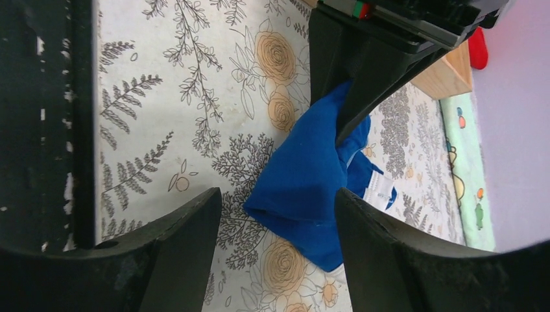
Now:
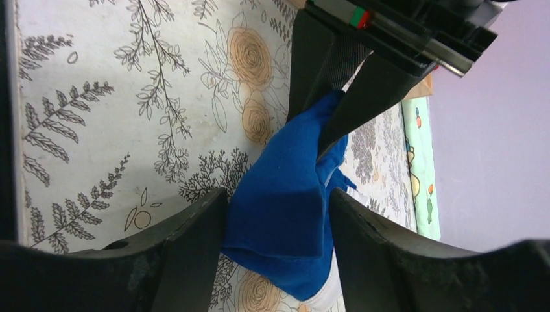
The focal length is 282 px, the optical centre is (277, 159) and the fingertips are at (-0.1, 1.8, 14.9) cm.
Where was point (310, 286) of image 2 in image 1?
[336, 255]
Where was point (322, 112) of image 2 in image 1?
[338, 98]
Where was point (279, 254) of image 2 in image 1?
[304, 218]
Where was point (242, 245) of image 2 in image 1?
[270, 208]
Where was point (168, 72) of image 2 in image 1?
[205, 68]
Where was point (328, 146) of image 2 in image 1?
[345, 126]
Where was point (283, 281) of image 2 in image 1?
[309, 249]
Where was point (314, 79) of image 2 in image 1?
[328, 68]
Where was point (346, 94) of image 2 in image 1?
[355, 78]
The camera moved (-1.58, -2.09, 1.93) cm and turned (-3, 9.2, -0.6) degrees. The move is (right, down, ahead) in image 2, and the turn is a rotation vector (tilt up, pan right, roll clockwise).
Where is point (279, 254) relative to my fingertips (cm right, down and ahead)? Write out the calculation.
Match in image 1: (304, 218)
Lens distortion: small
With the camera's turn undone = (304, 218) rotated by (3, -9.2, 0.6) degrees = (258, 203)
Shift in y = 203 - 254 = -51 px
Pixels from centre = 203 - 159 = 44 px
Depth = (focal length * move down - pixels from centre * move ahead) / shift = (282 * (-2.09) - 44 * 1.93) / (-51) = (-589.38 - 84.92) / (-51) = -674.3 / (-51) = 13.2 cm
Right of the camera = (x - centre x) * depth / focal length = (279 - 277) * 13.2 / 282 = 0.1 cm
Down from the camera = (y - centre y) * depth / focal length = (254 - 159) * 13.2 / 282 = 4.4 cm
From the fingertips = (right, down, depth) - fingertips = (0.1, 4.4, 13.2) - (-0.1, 1.8, 14.9) = (0.2, 2.6, -1.7) cm
Would closing now pinch that exact spot? maybe
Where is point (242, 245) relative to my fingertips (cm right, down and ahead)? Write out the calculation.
Match in image 1: (270, 208)
Lens distortion: small
With the camera's turn undone = (270, 208) rotated by (3, -9.2, 0.6) degrees = (224, 193)
Shift in y = 193 - 245 = -52 px
Pixels from centre = 193 - 159 = 34 px
Depth = (focal length * move down - pixels from centre * move ahead) / shift = (282 * (-2.09) - 34 * 1.93) / (-52) = (-589.38 - 65.62) / (-52) = -655 / (-52) = 12.6 cm
Right of the camera = (x - centre x) * depth / focal length = (242 - 277) * 12.6 / 282 = -1.6 cm
Down from the camera = (y - centre y) * depth / focal length = (245 - 159) * 12.6 / 282 = 3.8 cm
From the fingertips = (right, down, depth) - fingertips = (-1.6, 3.8, 12.6) - (-0.1, 1.8, 14.9) = (-1.5, 2.0, -2.3) cm
Would closing now pinch that exact spot? maybe
